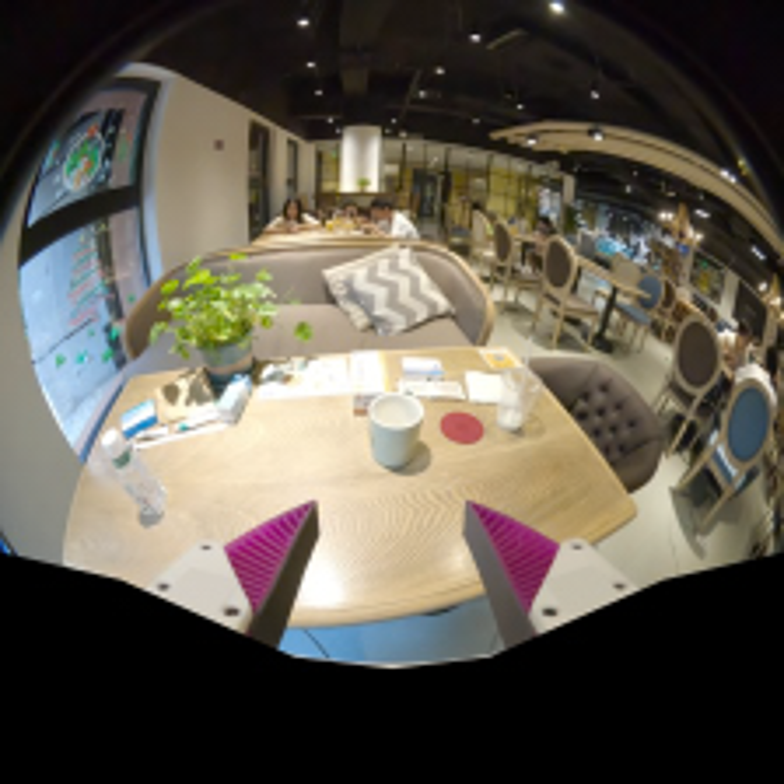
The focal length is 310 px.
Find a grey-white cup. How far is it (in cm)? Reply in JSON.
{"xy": [397, 428], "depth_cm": 44.4}
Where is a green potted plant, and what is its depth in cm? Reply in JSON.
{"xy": [218, 316], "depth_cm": 53.8}
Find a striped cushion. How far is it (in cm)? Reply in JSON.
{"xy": [390, 288], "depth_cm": 135.8}
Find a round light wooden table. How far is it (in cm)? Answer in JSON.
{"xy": [351, 491], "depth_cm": 46.1}
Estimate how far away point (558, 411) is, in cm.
64.6
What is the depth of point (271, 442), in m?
0.529
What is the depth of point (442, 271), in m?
1.489
